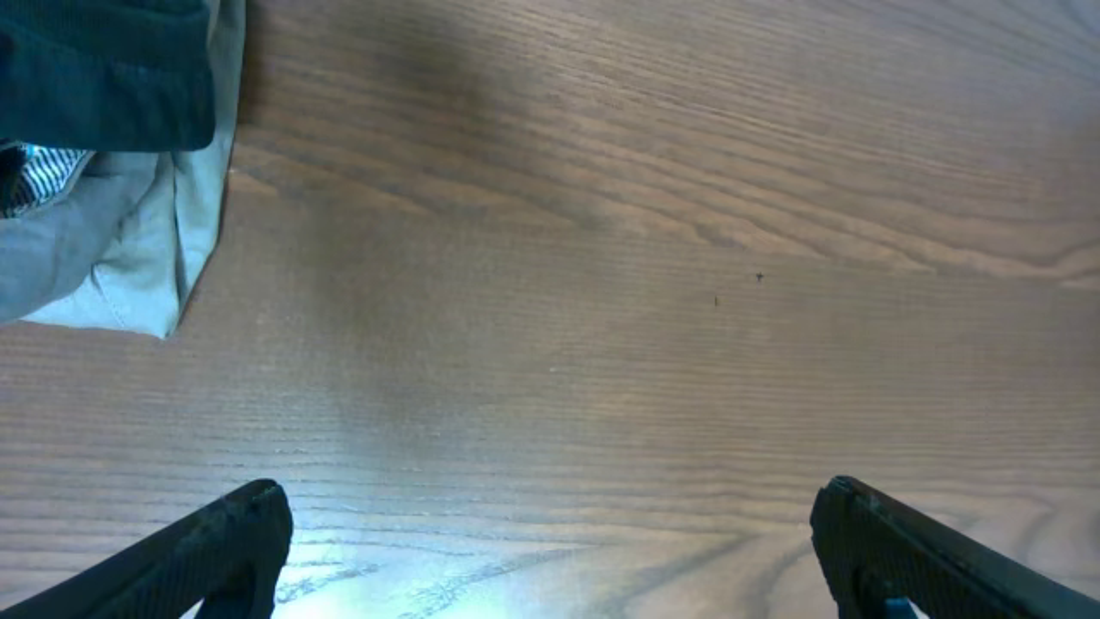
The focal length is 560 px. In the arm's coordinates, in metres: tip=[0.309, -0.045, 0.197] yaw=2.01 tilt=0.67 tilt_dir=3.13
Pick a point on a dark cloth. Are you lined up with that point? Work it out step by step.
Dark cloth: at (105, 66)
Where the gripper would land if lowered straight down: (418, 426)
Error right in the picture ≈ -0.119 m
Error up in the picture ≈ 0.125 m
Picture right, in the arm's axes = (cos(yaw), sin(yaw)) = (cos(2.01), sin(2.01)) = (-0.425, 0.905)
Picture up, in the arm's axes = (-sin(yaw), cos(yaw)) = (-0.905, -0.425)
Move = error right × picture right + error up × picture up = -0.119 × (-0.425, 0.905) + 0.125 × (-0.905, -0.425) = (-0.063, -0.161) m
Goal = tip + move = (0.309, -0.045) + (-0.063, -0.161) = (0.246, -0.206) m
Distance to move = √((-0.063)² + (-0.161)²) = 0.173 m
Lined up (within 0.02 m)? 0.173 ≥ 0.02, so no
